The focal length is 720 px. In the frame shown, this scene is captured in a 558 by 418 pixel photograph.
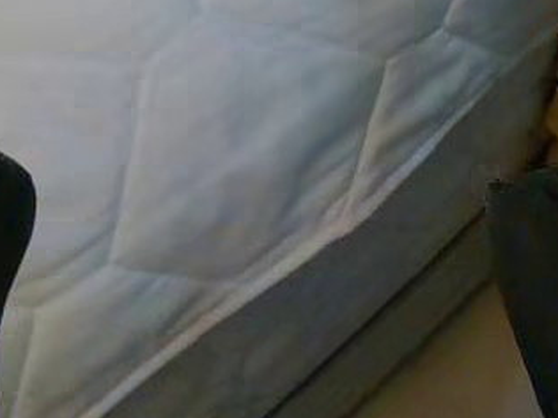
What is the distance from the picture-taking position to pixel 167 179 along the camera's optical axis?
300mm

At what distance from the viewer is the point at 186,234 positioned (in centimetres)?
30.8

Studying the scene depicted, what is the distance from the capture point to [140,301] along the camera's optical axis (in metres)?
0.31

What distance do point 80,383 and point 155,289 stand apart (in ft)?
0.17

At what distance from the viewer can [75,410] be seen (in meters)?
0.31

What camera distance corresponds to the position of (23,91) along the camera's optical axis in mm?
298

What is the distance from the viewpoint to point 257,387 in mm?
444

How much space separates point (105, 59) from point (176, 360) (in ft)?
0.46

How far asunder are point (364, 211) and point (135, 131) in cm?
12.1

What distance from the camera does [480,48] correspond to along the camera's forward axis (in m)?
0.37

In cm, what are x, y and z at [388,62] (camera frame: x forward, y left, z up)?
(33.3, -4.9, 6.7)

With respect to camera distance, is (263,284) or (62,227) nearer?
(62,227)

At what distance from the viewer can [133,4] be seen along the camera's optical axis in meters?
0.31

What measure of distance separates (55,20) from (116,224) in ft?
0.31

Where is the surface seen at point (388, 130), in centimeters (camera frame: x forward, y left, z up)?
(34.7, -5.1, 3.7)

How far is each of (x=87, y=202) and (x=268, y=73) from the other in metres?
0.09

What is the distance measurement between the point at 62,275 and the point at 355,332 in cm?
30.4

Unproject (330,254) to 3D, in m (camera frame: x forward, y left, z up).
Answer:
(0.385, -0.025, -0.023)

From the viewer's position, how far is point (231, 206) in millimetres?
314
